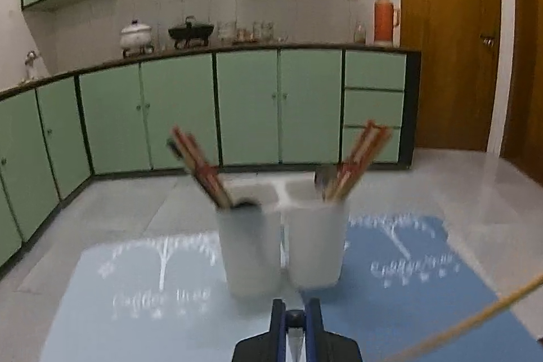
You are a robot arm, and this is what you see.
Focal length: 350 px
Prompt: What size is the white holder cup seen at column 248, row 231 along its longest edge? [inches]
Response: 5.2

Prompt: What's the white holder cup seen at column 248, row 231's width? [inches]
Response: 2.6

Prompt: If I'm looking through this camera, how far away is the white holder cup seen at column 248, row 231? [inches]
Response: 14.1

